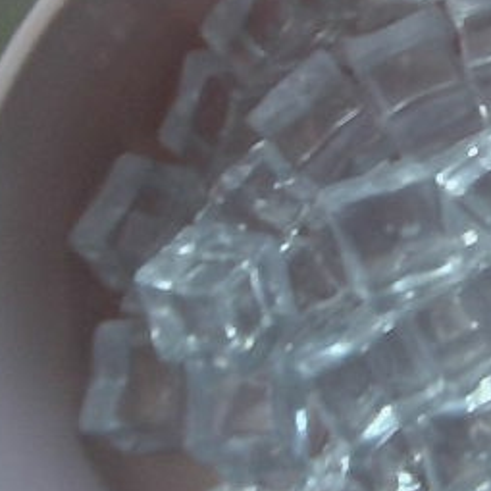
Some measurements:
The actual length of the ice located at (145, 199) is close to 27 mm.
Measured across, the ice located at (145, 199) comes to 18 mm.
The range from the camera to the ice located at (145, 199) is 193 mm.
